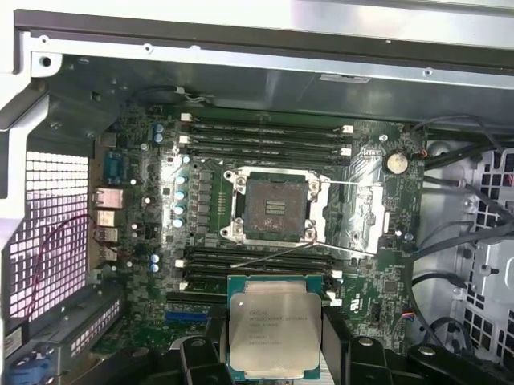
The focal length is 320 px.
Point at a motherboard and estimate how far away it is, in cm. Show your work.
Position in the image: (230, 192)
Edges: (97, 228), (416, 232)
Span in the image = √((416 - 97)² + (232 - 228)²) = 319 px
Physical span ≈ 30.8 cm
Depth = focal length · physical span / span in the image = 320 · 30.8 / 319 = 30.9 cm
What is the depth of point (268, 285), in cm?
15.2
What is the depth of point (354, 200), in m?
0.314
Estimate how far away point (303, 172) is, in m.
0.309
